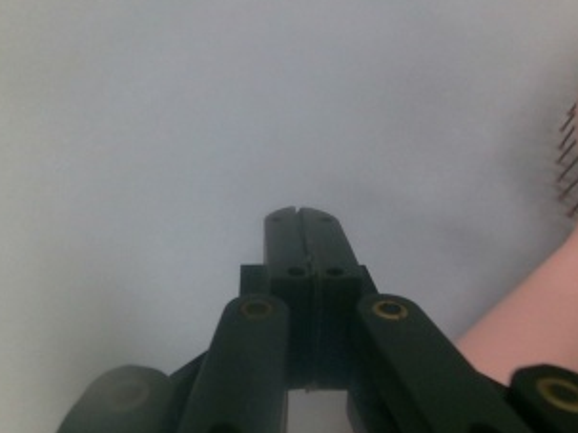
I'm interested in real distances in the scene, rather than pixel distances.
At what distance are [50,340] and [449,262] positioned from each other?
5.48 inches

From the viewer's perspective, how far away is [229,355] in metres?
0.059

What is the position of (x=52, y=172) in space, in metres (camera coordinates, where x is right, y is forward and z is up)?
(-0.098, 0.165, 0.018)

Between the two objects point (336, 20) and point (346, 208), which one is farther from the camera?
point (336, 20)

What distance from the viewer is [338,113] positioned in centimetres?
15.2

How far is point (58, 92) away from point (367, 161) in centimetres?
13.8

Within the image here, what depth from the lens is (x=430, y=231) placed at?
13.5 cm

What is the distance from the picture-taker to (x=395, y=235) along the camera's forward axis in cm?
13.6

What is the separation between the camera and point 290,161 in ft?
0.491

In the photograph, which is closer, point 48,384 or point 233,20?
point 48,384

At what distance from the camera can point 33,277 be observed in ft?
0.499

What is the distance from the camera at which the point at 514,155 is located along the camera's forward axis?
0.138m

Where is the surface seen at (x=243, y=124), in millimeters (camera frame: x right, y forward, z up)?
(-18, 157, 35)

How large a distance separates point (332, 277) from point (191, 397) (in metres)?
0.035

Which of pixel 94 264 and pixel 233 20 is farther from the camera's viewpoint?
pixel 233 20

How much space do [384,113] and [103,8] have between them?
14.1 centimetres

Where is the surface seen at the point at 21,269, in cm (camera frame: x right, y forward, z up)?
(-10.4, 15.4, -2.1)

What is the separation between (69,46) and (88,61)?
1.6cm

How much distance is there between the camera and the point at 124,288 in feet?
0.475

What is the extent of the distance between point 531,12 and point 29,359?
218 mm

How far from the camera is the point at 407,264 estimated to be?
13.3 cm
